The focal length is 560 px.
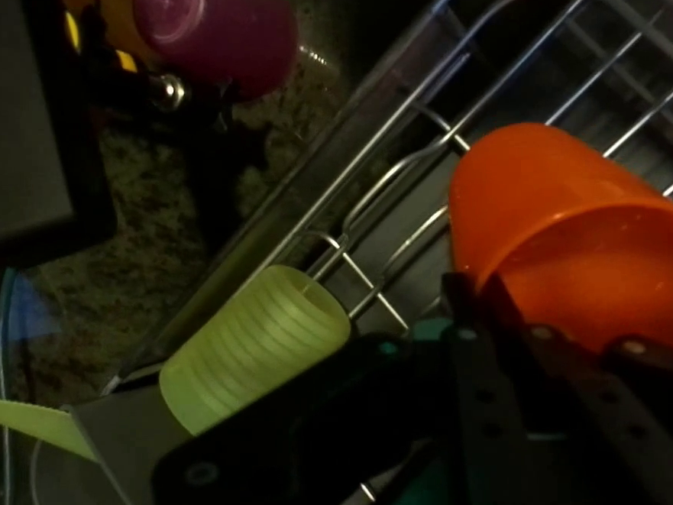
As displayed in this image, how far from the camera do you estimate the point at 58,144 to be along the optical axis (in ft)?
0.62

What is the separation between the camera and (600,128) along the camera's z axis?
26.8 centimetres

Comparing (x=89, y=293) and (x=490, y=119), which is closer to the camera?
(x=490, y=119)

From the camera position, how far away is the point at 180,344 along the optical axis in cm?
31.5

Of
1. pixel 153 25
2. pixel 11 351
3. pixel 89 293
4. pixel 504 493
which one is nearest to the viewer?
pixel 504 493

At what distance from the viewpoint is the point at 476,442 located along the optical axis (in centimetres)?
8.4

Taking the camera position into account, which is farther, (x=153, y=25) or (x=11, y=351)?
(x=11, y=351)

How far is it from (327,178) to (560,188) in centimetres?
14.4

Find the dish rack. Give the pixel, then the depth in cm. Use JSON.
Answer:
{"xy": [393, 235], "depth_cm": 32.1}

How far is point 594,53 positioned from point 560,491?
245 mm

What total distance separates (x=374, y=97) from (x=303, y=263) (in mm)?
127

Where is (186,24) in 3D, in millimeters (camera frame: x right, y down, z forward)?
(-84, -129, 321)

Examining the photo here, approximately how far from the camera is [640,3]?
26.4 cm

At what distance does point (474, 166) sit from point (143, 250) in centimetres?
33.5

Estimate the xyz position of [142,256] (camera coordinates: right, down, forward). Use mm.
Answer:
(-155, 3, 459)

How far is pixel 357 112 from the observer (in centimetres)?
24.2

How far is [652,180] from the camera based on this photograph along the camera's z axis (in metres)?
0.26

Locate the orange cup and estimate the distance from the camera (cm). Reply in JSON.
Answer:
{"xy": [561, 174], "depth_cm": 15.9}

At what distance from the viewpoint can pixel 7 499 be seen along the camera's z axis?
1.772ft
